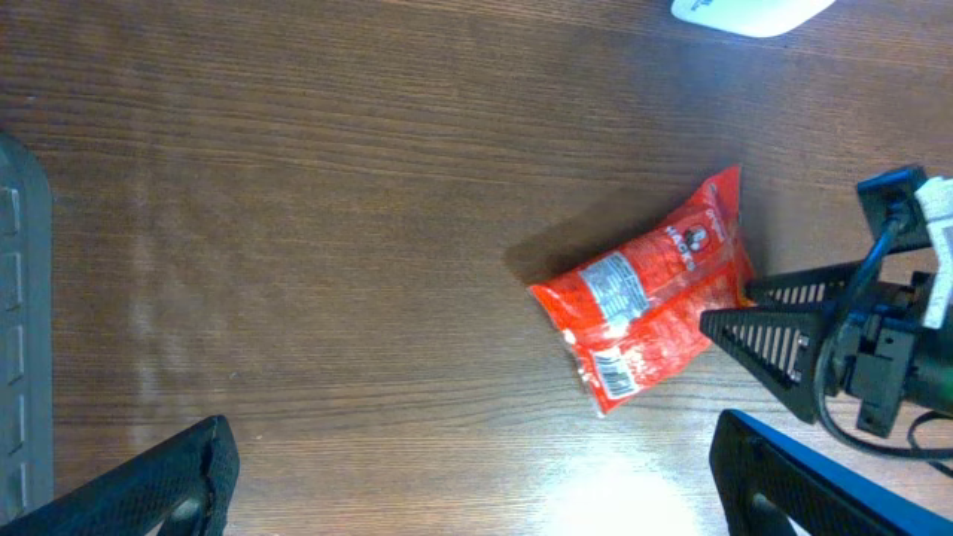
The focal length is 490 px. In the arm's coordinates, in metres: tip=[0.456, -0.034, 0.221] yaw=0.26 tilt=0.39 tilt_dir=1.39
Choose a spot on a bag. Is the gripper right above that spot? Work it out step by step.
Bag: at (623, 304)
Where the gripper would land: (416, 285)
Offset right in the picture ≈ 0.129 m
Offset up in the picture ≈ -0.008 m
Picture right, in the arm's axes = (cos(yaw), sin(yaw)) = (cos(0.26), sin(0.26)) = (0.966, 0.257)
Picture up, in the arm's axes = (-sin(yaw), cos(yaw)) = (-0.257, 0.966)
Move = offset right × picture right + offset up × picture up = 0.129 × (0.966, 0.257) + (-0.008) × (-0.257, 0.966) = (0.127, 0.025) m
New position = tip + move = (0.456, -0.034) + (0.127, 0.025) = (0.583, -0.009) m
Length of the move = √(0.127² + 0.025²) = 0.129 m
Lined up (within 0.02 m)? 0.129 ≥ 0.02, so no
